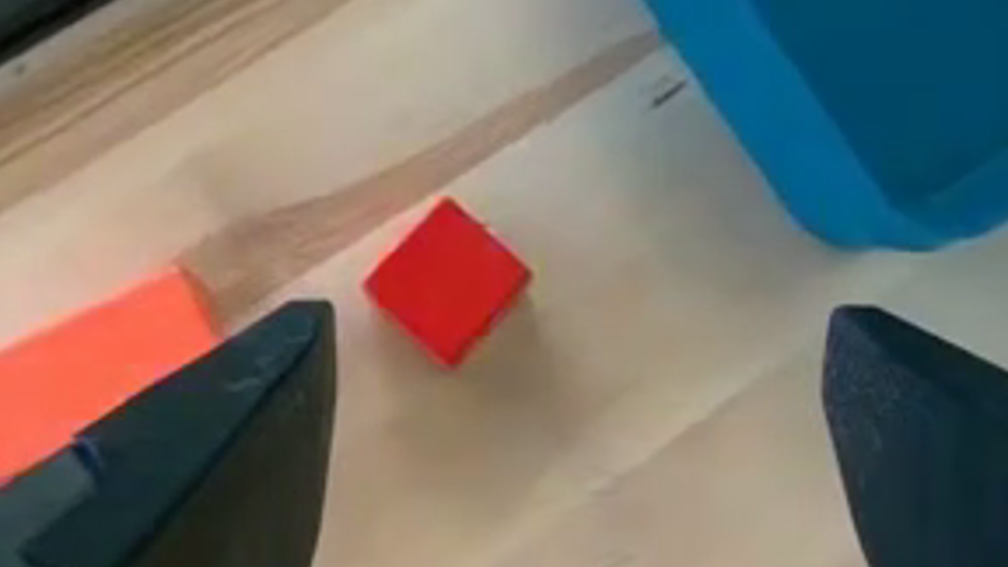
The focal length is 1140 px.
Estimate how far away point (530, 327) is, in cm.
29.5
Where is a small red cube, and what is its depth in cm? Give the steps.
Position in the image: (446, 281)
Opposite edges: (399, 329), (493, 235)
Apparent size = sqrt((493 - 399)**2 + (329 - 235)**2) = 133 px
Physical size ~ 3.1 cm
Depth = focal length * physical size / apparent size = 1140 * 3.1 / 133 = 26.6 cm
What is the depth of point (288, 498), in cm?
8.8
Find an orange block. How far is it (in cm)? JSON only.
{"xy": [75, 369], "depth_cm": 25.8}
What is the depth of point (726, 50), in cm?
27.5
